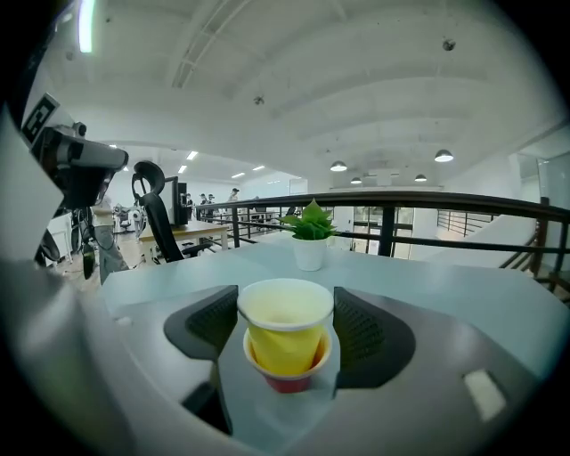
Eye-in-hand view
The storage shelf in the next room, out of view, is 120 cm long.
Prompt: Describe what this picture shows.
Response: A gripper holds a yellow cup over a red one on a pale table, with a small potted plant, a black railing and a bright white workspace behind.

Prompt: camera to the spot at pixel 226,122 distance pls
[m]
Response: The z-distance from the camera to the spot at pixel 226,122 is 2.86 m.

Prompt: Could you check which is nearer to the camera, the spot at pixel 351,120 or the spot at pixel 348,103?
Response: Measured from the camera, the closer of the spot at pixel 351,120 and the spot at pixel 348,103 is the spot at pixel 348,103.

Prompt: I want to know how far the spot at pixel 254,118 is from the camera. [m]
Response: From the lens, the spot at pixel 254,118 is about 3.24 m away.

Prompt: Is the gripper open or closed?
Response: Partly open, around a cup

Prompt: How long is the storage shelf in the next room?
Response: The storage shelf is 120 cm long.

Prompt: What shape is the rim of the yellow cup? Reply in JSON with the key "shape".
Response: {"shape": "round"}

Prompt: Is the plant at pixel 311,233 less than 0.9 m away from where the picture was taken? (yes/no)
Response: yes

